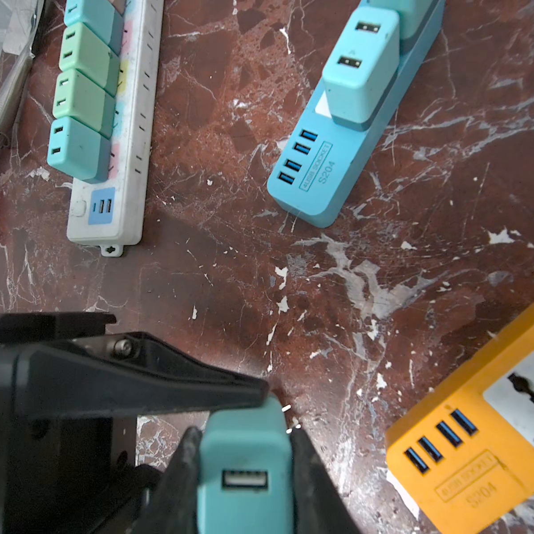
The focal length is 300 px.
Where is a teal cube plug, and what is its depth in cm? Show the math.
Pixel: (78, 149)
Edges: (68, 174), (90, 128)
Size in the image = sqrt((90 - 68)^2 + (174 - 128)^2) = 51 px
Real size: about 4.4 cm
Distance = focal length * real size / size in the image = 300 * 4.4 / 51 = 25.9 cm
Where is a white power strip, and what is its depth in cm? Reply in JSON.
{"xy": [114, 230], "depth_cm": 28.6}
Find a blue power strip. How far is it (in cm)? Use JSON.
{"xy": [313, 179], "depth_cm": 20.7}
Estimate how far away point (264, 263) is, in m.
0.249
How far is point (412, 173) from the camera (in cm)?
20.9
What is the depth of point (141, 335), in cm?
14.2
